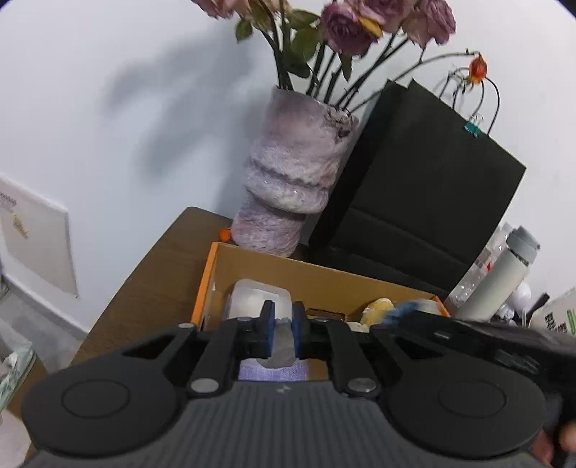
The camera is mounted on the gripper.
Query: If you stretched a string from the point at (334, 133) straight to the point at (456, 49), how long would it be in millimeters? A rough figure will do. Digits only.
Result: 315
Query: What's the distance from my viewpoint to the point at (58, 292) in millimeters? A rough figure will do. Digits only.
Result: 661
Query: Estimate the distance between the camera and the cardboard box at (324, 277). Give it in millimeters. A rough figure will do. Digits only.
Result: 311
